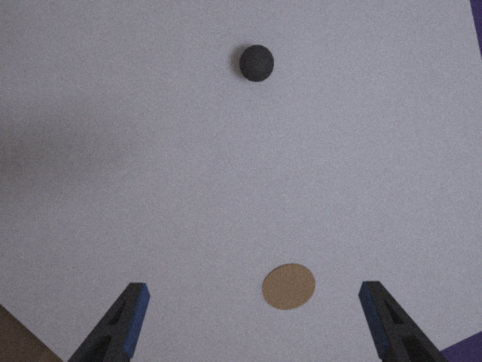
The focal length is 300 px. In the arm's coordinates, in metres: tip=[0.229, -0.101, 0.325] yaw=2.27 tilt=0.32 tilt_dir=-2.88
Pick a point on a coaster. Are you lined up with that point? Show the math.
Coaster: pixel (288, 286)
Going straight down, the gripper lands at: (217, 132)
Error right in the picture ≈ 0.107 m
Error up in the picture ≈ -0.265 m
Picture right, in the arm's axes = (cos(yaw), sin(yaw)) = (cos(2.27), sin(2.27)) = (-0.644, 0.765)
Picture up, in the arm's axes = (-sin(yaw), cos(yaw)) = (-0.765, -0.644)
Move = error right · picture right + error up · picture up = 0.107 · (-0.644, 0.765) + (-0.265) · (-0.765, -0.644) = (0.134, 0.253) m
Target = tip + move = (0.229, -0.101) + (0.134, 0.253) = (0.363, 0.152) m
Length of the move = √(0.134² + 0.253²) = 0.286 m
Lined up (within 0.02 m)? 0.286 ≥ 0.02, so no
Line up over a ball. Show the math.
Ball: pixel (256, 63)
Going straight down, the gripper lands at: (217, 132)
Error right in the picture ≈ 0.048 m
Error up in the picture ≈ 0.086 m
Picture right, in the arm's axes = (cos(yaw), sin(yaw)) = (cos(2.27), sin(2.27)) = (-0.644, 0.765)
Picture up, in the arm's axes = (-sin(yaw), cos(yaw)) = (-0.765, -0.644)
Move = error right · picture right + error up · picture up = 0.048 · (-0.644, 0.765) + 0.086 · (-0.765, -0.644) = (-0.097, -0.019) m
Target = tip + move = (0.229, -0.101) + (-0.097, -0.019) = (0.132, -0.120) m
Length of the move = √((-0.097)² + (-0.019)²) = 0.099 m
Lined up before moving (within 0.02 m)? 0.099 ≥ 0.02, so no
